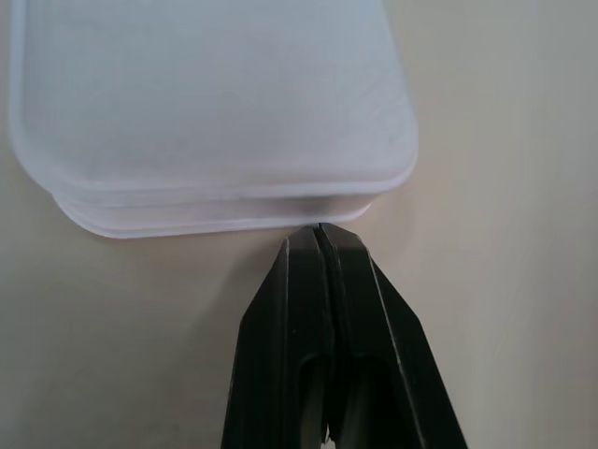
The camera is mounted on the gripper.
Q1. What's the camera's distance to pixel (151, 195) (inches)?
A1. 2.8 inches

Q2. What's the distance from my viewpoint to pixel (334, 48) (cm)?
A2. 9.3 centimeters

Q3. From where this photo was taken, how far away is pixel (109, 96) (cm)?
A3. 7.5 centimeters

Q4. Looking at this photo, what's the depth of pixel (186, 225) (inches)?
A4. 3.6 inches

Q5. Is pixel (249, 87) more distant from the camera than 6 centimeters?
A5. yep

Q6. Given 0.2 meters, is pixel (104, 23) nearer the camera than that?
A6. yep

